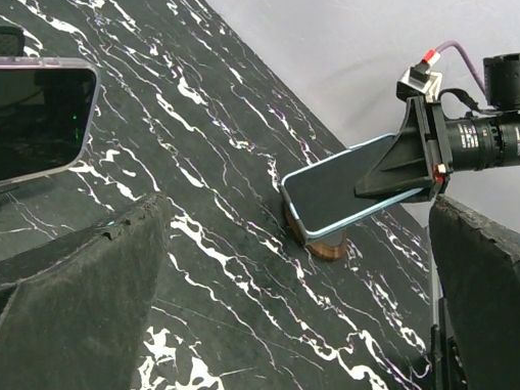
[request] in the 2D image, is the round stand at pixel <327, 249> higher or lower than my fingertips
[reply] Lower
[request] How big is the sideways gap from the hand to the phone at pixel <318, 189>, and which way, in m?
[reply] 0.015 m right
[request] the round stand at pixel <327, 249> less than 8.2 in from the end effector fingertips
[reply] No
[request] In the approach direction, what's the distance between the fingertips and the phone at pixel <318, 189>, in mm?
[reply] 177 mm
